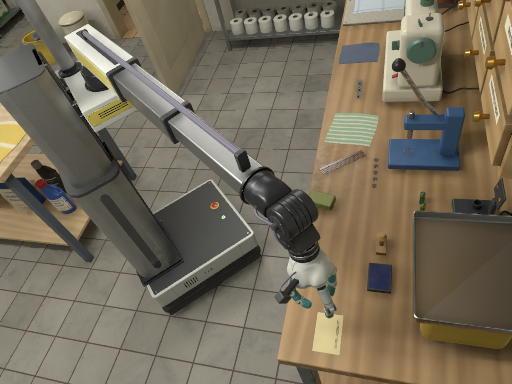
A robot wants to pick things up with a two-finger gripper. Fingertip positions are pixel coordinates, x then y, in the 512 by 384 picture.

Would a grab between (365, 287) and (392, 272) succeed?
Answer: No

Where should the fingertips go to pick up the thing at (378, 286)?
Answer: [[363, 275], [396, 279]]

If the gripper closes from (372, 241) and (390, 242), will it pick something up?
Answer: Yes

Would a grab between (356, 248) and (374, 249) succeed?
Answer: No

